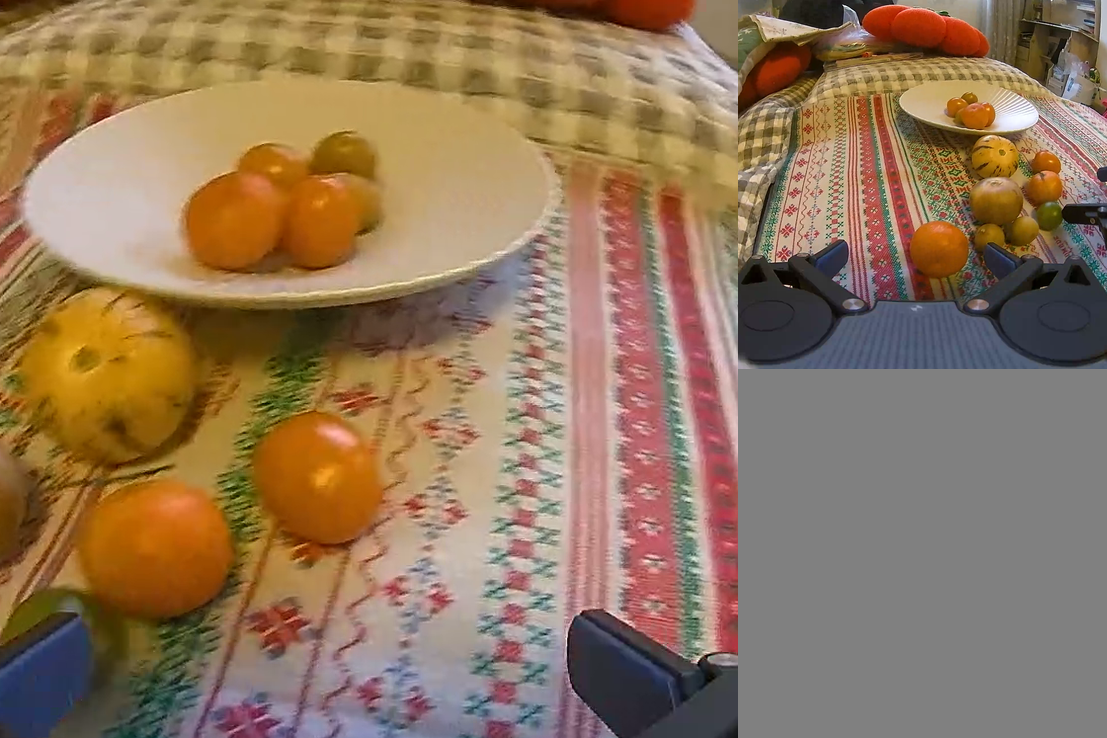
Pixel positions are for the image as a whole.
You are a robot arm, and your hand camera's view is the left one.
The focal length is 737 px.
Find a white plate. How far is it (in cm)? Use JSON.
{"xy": [452, 209], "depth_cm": 28.4}
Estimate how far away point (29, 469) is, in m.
0.219
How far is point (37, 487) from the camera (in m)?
0.214
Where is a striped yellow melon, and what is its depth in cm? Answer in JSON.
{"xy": [113, 371], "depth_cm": 19.8}
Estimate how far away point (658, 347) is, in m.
0.268
